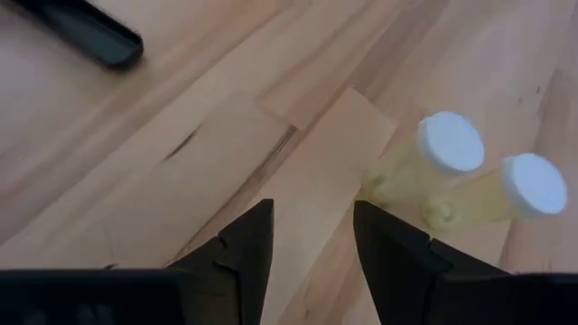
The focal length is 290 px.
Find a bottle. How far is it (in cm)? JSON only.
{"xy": [440, 153], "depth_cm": 11.3}
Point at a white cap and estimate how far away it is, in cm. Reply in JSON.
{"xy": [533, 180], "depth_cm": 12.0}
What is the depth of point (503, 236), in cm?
18.2
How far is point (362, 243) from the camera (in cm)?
9.5
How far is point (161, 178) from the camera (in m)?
0.144
